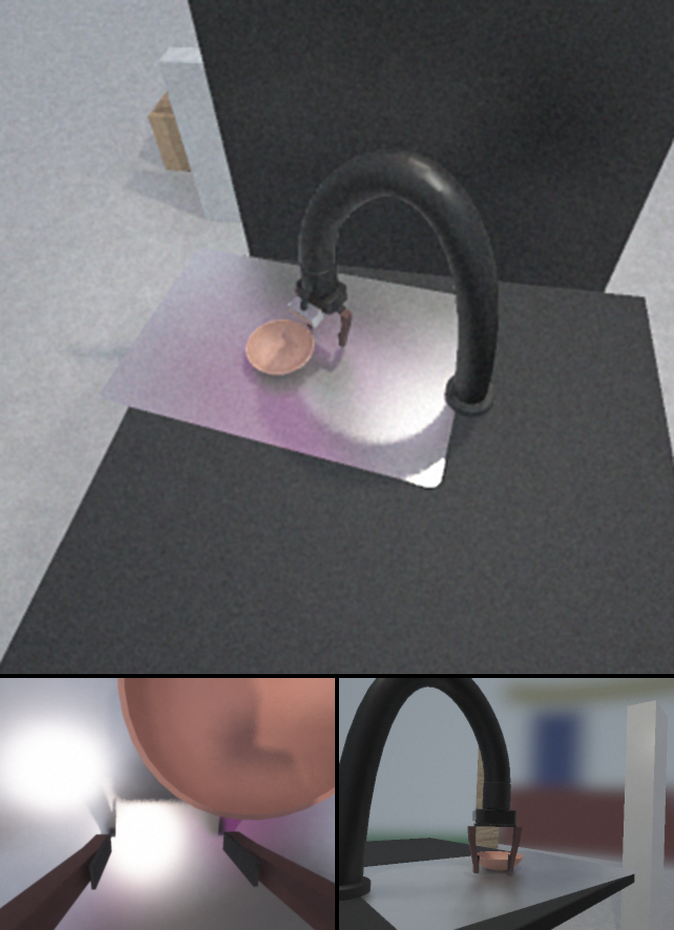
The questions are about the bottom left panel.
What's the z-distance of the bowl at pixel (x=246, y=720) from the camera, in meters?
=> The depth is 0.119 m.
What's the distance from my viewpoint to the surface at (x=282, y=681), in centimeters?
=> About 11.6 cm from the camera.
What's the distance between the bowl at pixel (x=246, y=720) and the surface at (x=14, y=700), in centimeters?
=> About 14.6 cm, straight-line.
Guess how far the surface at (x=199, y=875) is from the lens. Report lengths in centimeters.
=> Its depth is about 14.6 cm.
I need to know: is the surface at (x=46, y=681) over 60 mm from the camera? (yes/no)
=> yes
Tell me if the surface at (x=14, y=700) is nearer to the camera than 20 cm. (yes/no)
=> yes
